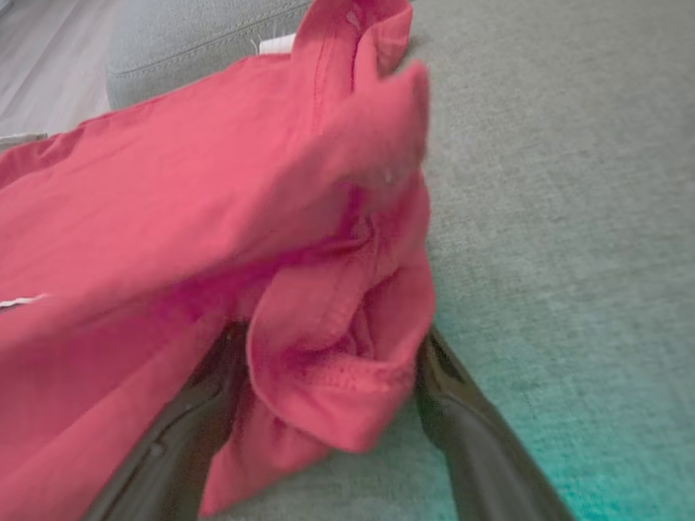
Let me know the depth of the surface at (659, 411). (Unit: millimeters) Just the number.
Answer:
81
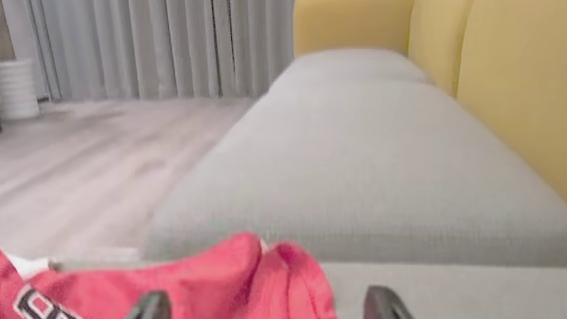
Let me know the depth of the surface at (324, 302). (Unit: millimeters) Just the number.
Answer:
330
